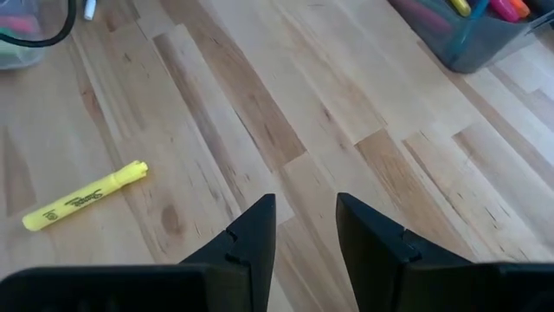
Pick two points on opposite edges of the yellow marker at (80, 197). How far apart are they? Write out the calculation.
Actual size ≈ 12.6 cm
Edge pixels: (24, 226), (147, 165)
Size in the image = √((147 - 24)² + (226 - 165)²) = 137 px
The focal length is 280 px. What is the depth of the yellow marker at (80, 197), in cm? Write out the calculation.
Depth = focal length · actual size / size in the image = 280 · 12.6 / 137 = 25.8 cm
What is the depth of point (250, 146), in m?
0.296
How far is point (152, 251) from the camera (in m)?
0.267
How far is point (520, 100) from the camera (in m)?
0.294
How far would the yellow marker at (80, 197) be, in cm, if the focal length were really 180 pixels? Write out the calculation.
Depth = focal length · actual size / size in the image = 180 · 12.6 / 137 = 16.6 cm
